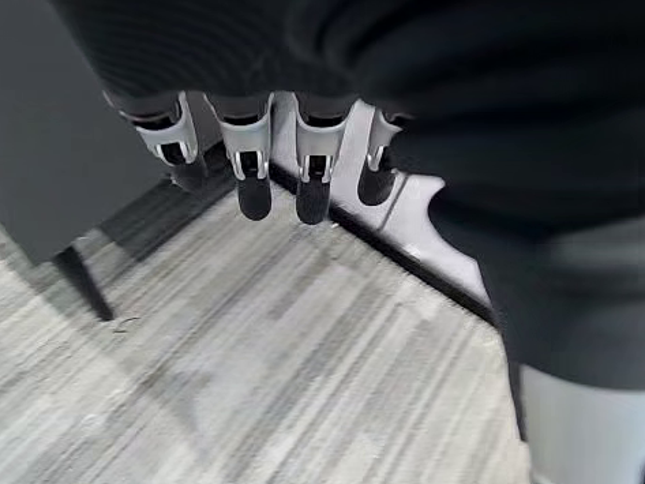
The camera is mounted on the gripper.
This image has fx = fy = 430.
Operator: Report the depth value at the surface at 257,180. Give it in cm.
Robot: 17.3 cm.
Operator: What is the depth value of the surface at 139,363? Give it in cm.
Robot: 60.3 cm.
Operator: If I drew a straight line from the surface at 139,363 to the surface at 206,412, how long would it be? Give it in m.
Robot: 0.123 m.
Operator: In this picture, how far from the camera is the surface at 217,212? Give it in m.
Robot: 0.771 m.
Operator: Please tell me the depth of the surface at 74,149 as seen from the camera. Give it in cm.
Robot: 34.0 cm.
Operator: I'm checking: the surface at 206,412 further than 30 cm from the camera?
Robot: Yes.
